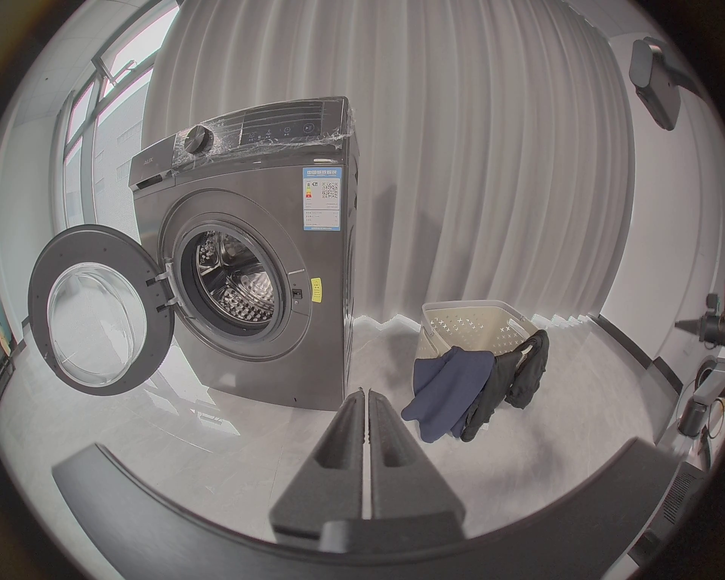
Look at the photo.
the washing machine at (316, 333) range from camera:
44 centimetres.
closest between the point at (379, 323) and the point at (465, 343):
The point at (465, 343).
straight-line distance the washing machine at (316, 333) to the point at (465, 343):
61 centimetres.
the point at (483, 447) or the point at (481, 387) farther away:
The point at (483, 447).
distance camera to the point at (458, 272):
96 centimetres.
